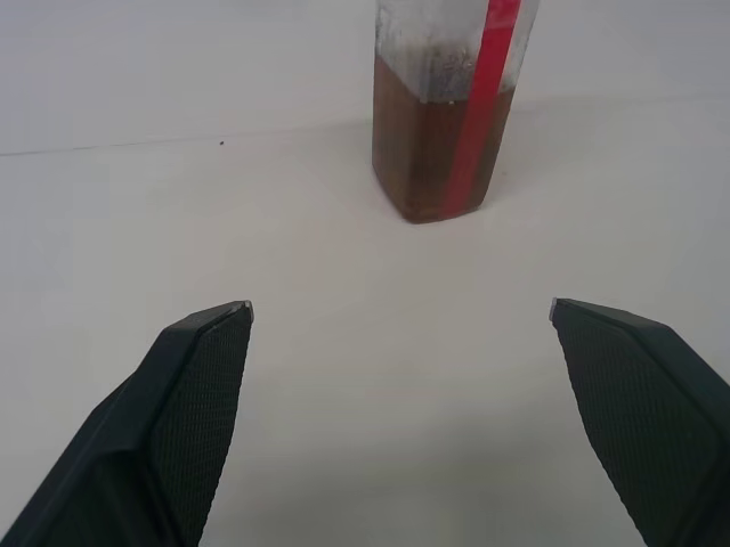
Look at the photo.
[INFO] the reddish-brown drink at column 426, row 154 distance from viewpoint: 168 mm
[INFO] closer one (pixel column 389, row 214, pixel column 209, row 470): pixel column 209, row 470
[INFO] range pixel column 370, row 236 to the reddish-brown drink at column 426, row 154: 44 mm
[INFO] measured depth of pixel column 707, row 390: 62 mm
[INFO] pixel column 235, row 396 depth estimate: 89 mm
[INFO] more distant: pixel column 370, row 236 or pixel column 392, row 56: pixel column 370, row 236
